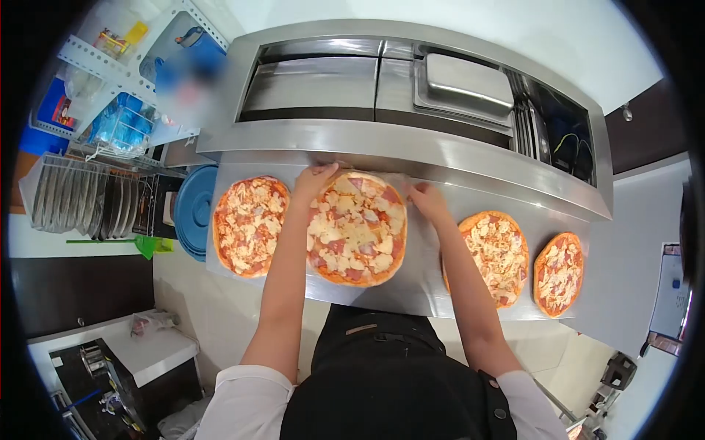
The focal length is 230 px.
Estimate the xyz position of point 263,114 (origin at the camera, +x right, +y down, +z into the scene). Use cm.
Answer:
(-24.0, -31.2, 49.6)

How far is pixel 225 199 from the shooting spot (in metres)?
0.53

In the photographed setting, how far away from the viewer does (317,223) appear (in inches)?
19.76

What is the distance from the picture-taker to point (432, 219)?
0.37 m

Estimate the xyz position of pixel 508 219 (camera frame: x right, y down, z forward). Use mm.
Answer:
(371, -33, 451)

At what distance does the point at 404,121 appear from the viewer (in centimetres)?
48.6

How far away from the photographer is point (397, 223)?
487 millimetres

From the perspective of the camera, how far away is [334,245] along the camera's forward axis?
0.50 meters

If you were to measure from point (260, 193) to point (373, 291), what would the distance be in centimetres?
36.5

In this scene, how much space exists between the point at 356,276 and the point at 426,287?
0.559ft

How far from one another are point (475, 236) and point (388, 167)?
25.5 centimetres

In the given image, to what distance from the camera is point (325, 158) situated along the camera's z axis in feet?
1.53

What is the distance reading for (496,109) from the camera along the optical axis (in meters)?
0.39

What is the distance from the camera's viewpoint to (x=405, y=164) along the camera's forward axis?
0.47m

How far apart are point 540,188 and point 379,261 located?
0.45 meters

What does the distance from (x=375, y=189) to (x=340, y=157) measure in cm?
10.2

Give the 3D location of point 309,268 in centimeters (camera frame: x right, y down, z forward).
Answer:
(-10.1, 7.9, 49.5)
